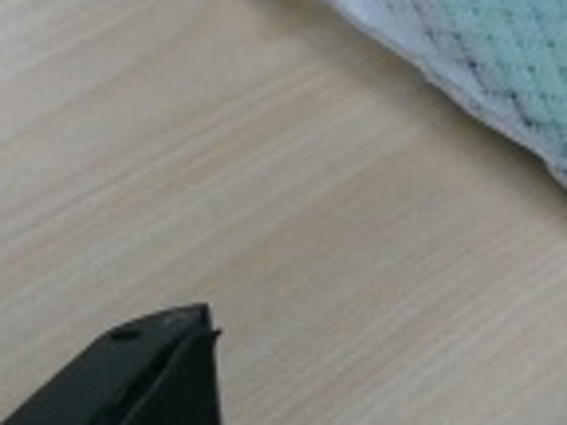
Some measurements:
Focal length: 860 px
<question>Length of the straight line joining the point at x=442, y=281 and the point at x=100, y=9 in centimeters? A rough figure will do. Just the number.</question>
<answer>12</answer>
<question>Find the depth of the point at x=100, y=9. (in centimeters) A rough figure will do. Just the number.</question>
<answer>24</answer>
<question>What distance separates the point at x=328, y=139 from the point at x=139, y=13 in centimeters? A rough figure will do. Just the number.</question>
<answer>7</answer>
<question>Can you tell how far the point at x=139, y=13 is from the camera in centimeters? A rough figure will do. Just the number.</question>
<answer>24</answer>
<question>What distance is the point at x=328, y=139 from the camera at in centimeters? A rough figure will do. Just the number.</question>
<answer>20</answer>
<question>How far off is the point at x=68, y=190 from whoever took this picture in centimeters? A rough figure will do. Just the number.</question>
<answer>20</answer>
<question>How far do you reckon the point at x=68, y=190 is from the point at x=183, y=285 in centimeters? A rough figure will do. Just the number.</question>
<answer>4</answer>
